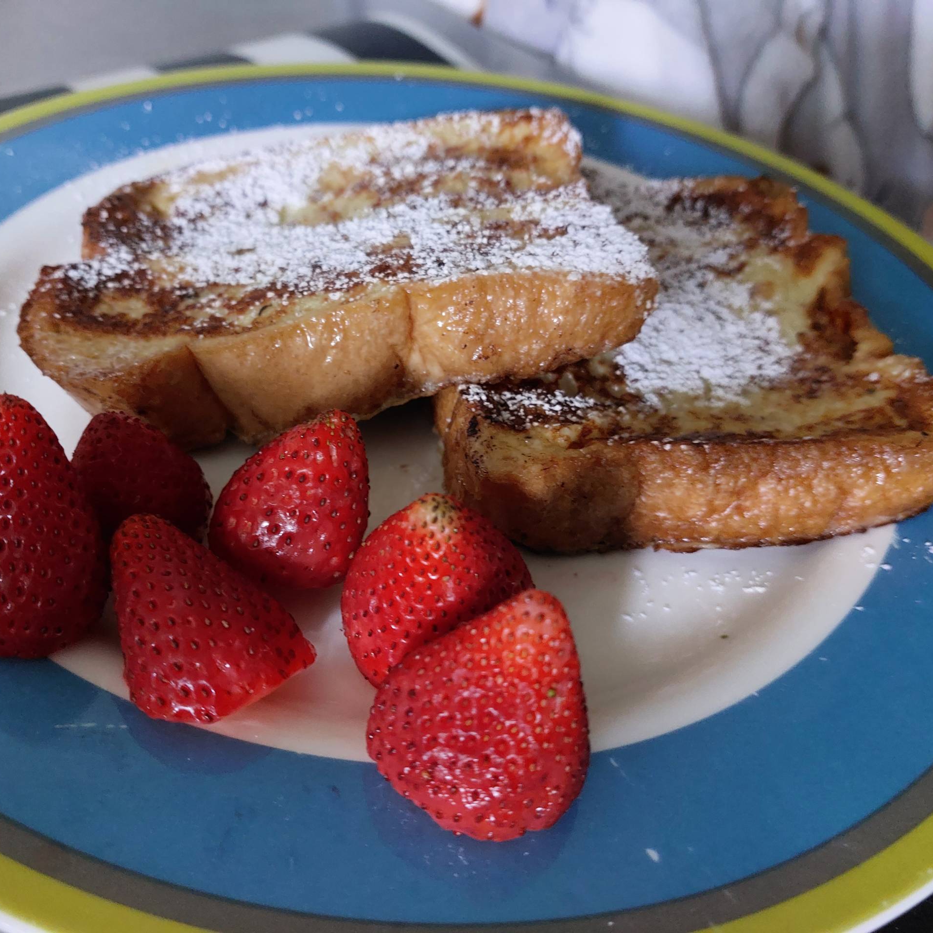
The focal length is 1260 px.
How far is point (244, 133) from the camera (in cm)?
31.3
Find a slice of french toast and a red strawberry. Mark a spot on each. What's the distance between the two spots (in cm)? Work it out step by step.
Slice of french toast: pixel (338, 279), depth ≈ 23.7 cm
Red strawberry: pixel (10, 540), depth ≈ 18.1 cm
Offset in the image plane ≈ 6.4 cm
Depth offset = 23.7 − 18.1 = 5.6 cm
Straight-line distance = √(offset in the image plane² + depth offset²) = √(6.4² + 5.6²) = 8.5 cm
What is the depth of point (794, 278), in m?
0.26
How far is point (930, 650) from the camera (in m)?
0.20
